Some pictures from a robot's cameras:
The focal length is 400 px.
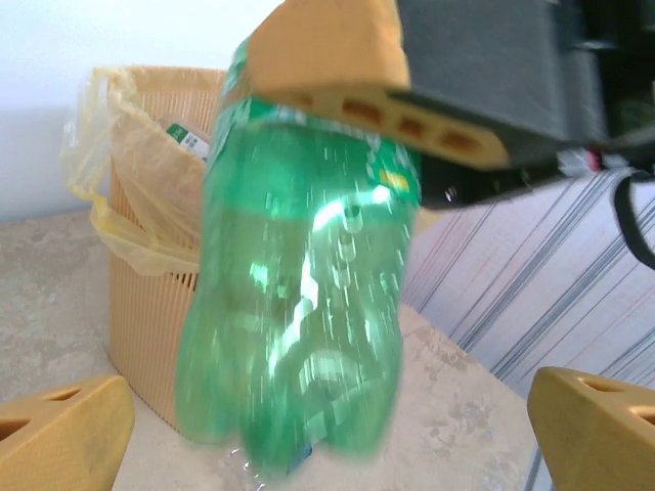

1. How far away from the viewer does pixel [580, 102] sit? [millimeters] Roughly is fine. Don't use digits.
Eighty-one millimetres
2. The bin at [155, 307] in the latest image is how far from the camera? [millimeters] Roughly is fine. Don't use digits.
Three hundred thirty millimetres
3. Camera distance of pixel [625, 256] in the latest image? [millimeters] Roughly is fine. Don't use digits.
Five hundred seventy-eight millimetres
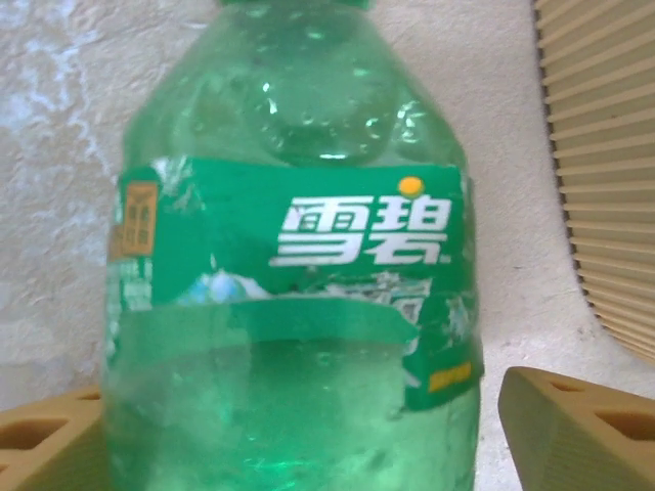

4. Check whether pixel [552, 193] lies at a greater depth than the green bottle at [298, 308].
Yes
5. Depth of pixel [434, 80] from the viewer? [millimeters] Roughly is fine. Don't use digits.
One hundred five millimetres
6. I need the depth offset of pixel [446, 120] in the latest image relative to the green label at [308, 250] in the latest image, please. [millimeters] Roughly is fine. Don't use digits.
Fifty millimetres
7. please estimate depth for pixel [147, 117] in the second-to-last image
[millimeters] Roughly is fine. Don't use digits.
Two hundred fifty-five millimetres
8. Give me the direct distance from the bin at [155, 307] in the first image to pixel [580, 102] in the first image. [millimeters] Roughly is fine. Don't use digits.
Three hundred twenty-six millimetres
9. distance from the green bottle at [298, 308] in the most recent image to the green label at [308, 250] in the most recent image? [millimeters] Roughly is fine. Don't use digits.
Eight millimetres
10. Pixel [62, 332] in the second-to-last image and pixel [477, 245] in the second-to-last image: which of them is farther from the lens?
Pixel [477, 245] in the second-to-last image
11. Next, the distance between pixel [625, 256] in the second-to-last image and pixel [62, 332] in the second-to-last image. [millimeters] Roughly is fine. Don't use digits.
Seven hundred fifty-one millimetres
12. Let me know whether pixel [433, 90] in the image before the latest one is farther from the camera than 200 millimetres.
No
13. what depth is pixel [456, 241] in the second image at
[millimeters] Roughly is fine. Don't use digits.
Sixty-three millimetres
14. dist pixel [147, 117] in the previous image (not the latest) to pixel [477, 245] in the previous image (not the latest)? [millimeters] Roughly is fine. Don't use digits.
Five hundred ninety-eight millimetres
